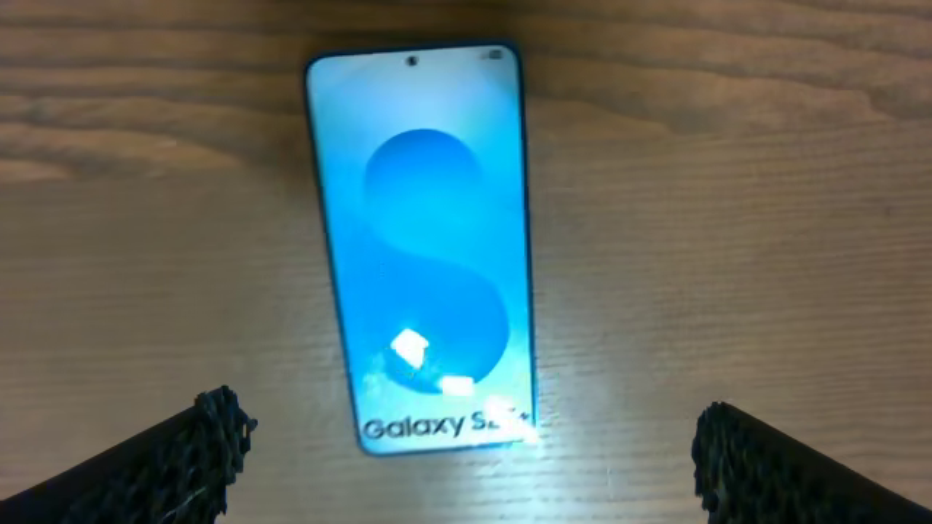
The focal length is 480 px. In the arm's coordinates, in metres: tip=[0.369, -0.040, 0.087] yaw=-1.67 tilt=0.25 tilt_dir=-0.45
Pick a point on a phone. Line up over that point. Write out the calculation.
Phone: pixel (415, 109)
Spot straight below the gripper: (447, 301)
Gap right in the picture ~ -0.011 m
Gap up in the picture ~ 0.069 m
Picture right, in the arm's axes = (cos(yaw), sin(yaw)) = (cos(-1.67), sin(-1.67)) = (-0.099, -0.995)
Picture up, in the arm's axes = (-sin(yaw), cos(yaw)) = (0.995, -0.099)
Move = gap right * picture right + gap up * picture up = -0.011 * (-0.099, -0.995) + 0.069 * (0.995, -0.099) = (0.070, 0.004) m
New position = tip + move = (0.369, -0.040) + (0.070, 0.004) = (0.439, -0.036) m
Length of the move = sqrt(0.070**2 + 0.004**2) = 0.070 m
Lined up before the move (within 0.02 m)? 0.070 >= 0.02, so no
